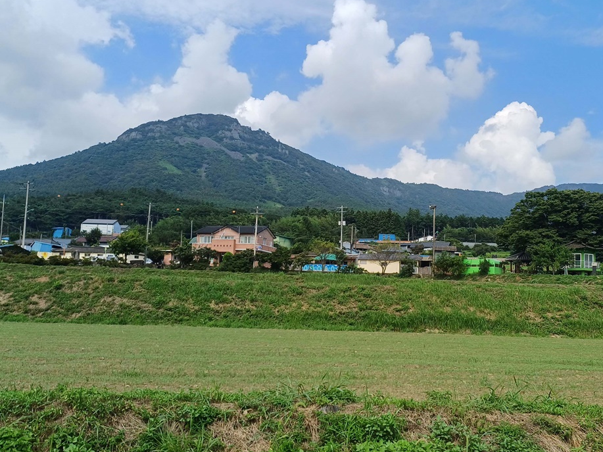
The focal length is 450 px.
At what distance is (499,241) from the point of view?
54634mm

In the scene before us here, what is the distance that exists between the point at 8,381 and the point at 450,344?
1216 centimetres

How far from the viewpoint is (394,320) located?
20358 millimetres

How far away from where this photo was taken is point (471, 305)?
21.5m

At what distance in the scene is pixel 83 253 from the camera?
70071 millimetres

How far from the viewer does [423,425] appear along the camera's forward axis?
5121 mm

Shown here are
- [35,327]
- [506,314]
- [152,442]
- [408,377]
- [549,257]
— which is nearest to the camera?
[152,442]

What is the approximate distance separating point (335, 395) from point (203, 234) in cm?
6372

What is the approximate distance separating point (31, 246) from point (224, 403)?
3014 inches

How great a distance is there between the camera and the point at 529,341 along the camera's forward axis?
1627 centimetres

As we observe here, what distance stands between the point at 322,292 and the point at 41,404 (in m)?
18.4

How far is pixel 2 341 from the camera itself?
12.7 meters

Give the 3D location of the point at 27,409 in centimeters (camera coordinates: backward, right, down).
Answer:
(-527, -308, 208)

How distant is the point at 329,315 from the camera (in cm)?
2099

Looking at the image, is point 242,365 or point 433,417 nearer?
point 433,417

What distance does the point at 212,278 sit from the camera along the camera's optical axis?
2519cm

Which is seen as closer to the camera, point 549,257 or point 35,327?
point 35,327

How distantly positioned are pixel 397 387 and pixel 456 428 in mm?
2837

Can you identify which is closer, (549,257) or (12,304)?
(12,304)

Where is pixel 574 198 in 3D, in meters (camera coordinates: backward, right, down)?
(-49.95, 31.87, -3.16)

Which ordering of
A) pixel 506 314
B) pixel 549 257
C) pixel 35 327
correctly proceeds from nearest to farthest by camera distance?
pixel 35 327, pixel 506 314, pixel 549 257

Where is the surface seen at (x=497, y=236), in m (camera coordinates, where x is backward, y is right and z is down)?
(-53.68, 24.32, 1.28)

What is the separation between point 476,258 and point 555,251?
1747 cm
